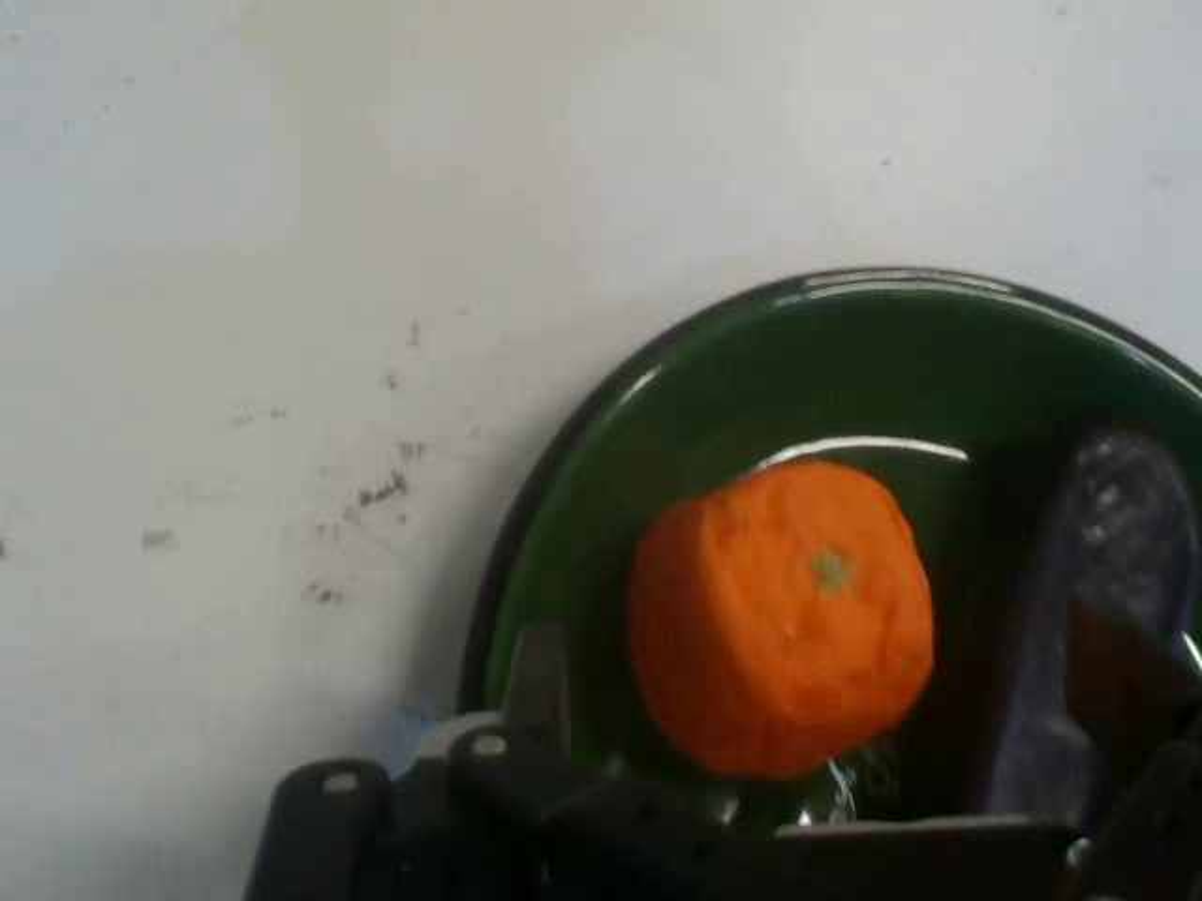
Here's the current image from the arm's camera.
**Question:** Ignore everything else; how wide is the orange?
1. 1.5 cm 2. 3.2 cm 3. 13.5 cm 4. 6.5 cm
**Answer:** 4

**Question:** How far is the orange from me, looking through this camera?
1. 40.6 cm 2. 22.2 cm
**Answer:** 2

